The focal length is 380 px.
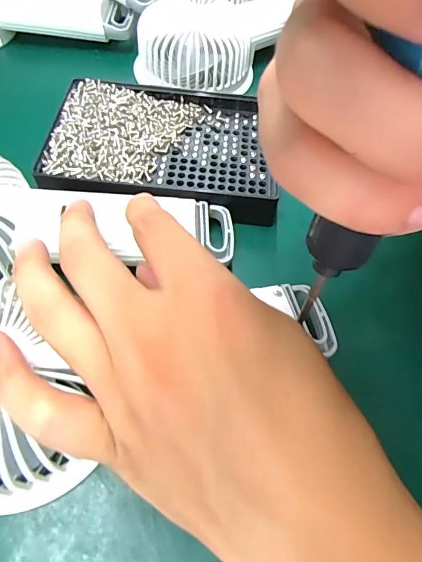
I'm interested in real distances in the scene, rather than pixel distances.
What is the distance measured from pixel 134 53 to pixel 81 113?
11.3 cm

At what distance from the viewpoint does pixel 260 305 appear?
4.79 inches

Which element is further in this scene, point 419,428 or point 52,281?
point 419,428

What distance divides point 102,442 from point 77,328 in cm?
3.8

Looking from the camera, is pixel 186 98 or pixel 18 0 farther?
pixel 18 0

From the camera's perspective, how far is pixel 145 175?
0.23 metres

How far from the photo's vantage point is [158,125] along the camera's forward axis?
0.24 m

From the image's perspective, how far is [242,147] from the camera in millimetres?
243

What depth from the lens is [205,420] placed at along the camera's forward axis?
11.4 centimetres

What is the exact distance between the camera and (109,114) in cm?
23.8

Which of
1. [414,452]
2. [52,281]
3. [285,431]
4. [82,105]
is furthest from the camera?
[82,105]

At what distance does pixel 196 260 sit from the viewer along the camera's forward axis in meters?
0.13

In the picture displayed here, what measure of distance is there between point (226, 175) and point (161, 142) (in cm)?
4.6

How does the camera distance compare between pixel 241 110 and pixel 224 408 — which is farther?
pixel 241 110

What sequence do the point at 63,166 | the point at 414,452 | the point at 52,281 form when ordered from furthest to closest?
the point at 63,166
the point at 414,452
the point at 52,281

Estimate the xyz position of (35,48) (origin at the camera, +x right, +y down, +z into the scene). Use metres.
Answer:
(-0.139, -0.185, 0.305)

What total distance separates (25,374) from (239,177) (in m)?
0.16

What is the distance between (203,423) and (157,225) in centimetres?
7.2

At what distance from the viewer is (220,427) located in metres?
0.11

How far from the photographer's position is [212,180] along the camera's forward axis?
228mm

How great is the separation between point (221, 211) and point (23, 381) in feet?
0.44

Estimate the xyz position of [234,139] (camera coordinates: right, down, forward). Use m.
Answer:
(0.015, -0.091, 0.246)

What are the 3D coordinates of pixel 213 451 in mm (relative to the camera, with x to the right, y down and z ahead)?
(1, 50, 113)
